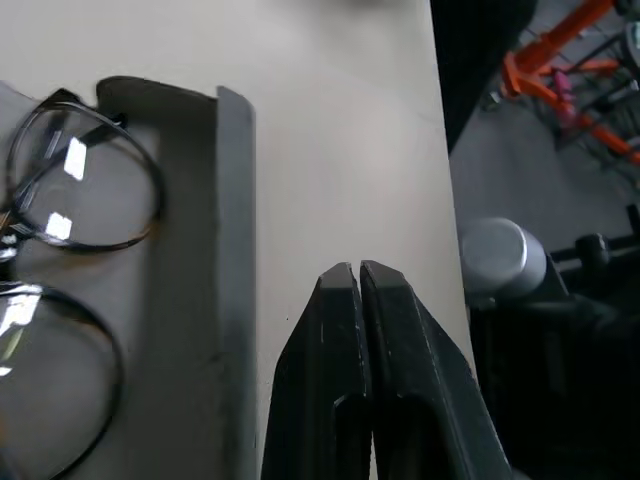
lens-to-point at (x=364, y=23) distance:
26 centimetres.
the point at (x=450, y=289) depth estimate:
20 centimetres.
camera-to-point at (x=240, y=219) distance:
14 centimetres.
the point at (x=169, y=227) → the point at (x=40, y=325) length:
5 centimetres.
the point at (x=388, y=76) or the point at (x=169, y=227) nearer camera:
The point at (x=169, y=227).
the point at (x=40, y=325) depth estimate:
12 centimetres.
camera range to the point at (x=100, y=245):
14 centimetres.
